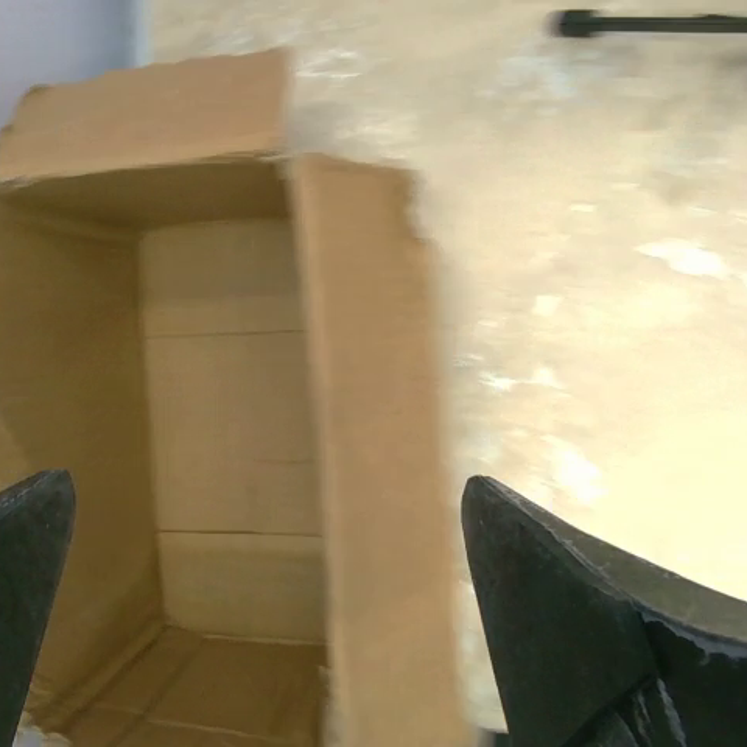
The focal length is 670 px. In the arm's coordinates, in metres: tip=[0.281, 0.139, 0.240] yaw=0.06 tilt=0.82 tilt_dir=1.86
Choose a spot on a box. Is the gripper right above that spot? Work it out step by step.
Box: at (206, 366)
Spot straight below the gripper: (341, 434)
Error right in the image ≈ -0.103 m
Error up in the image ≈ 0.019 m
Image right, in the arm's axes = (cos(yaw), sin(yaw)) = (cos(0.06), sin(0.06)) = (0.998, 0.060)
Image up, in the arm's axes = (-sin(yaw), cos(yaw)) = (-0.060, 0.998)
Move = error right * image right + error up * image up = -0.103 * (0.998, 0.060) + 0.019 * (-0.060, 0.998) = (-0.104, 0.013) m
Target = tip + move = (0.281, 0.139) + (-0.104, 0.013) = (0.177, 0.152) m
Length of the move = sqrt((-0.104)^2 + 0.013^2) = 0.105 m
Lined up (within 0.02 m)? 0.105 >= 0.02, so no
